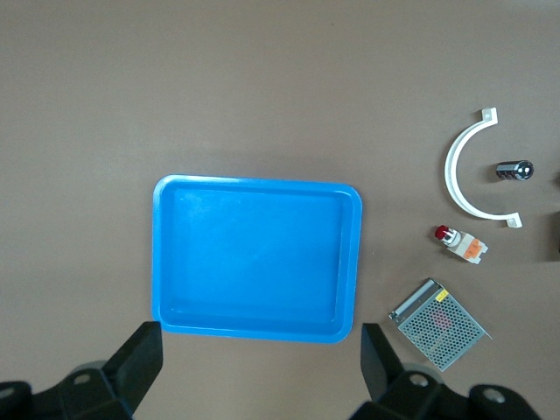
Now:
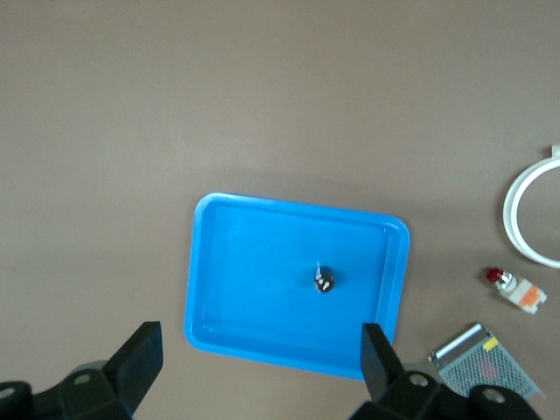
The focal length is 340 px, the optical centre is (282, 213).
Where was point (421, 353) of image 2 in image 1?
[382, 313]
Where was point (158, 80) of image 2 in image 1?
[106, 66]
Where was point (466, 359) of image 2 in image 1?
[422, 312]
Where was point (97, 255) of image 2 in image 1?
[56, 248]
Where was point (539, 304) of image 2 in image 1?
[481, 254]
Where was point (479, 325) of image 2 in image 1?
[431, 281]
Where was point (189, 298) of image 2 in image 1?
[155, 282]
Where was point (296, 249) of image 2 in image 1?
[256, 224]
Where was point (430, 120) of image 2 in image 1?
[373, 92]
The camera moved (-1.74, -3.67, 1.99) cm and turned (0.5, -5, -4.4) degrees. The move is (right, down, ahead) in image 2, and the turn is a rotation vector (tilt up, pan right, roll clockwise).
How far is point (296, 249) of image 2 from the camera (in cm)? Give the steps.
Match in image 1: (256, 224)
Lens distortion: small
With the camera's turn undone = (256, 224) rotated by (-0.5, 5, 4.4) degrees = (285, 226)
Disparity in y = 226 − 249 = -23 px
Pixels from centre = 226 − 213 = 13 px
Depth = (focal length × move down − pixels from centre × move ahead) / disparity = (340 × (-3.67) − 13 × 1.99) / (-23) = (-1247.8 − 25.87) / (-23) = -1273.67 / (-23) = 55.4 cm
